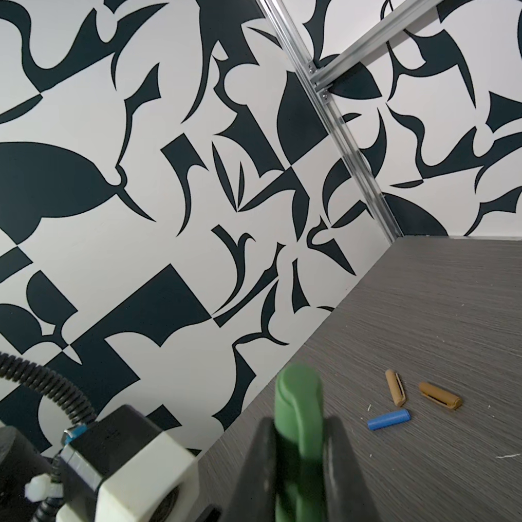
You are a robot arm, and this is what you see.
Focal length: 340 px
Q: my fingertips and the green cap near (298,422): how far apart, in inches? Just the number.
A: 0.6
